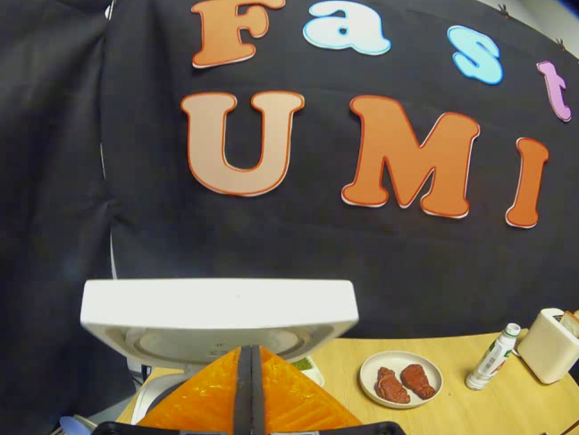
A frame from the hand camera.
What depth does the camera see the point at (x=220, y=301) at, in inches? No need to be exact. 5 inches
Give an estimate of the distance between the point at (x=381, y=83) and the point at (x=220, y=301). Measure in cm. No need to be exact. 69 centimetres
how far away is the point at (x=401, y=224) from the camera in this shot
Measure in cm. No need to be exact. 69 centimetres
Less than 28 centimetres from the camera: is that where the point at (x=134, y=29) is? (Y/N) N
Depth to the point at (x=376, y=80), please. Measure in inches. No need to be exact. 24 inches
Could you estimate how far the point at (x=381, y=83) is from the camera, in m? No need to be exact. 0.61 metres
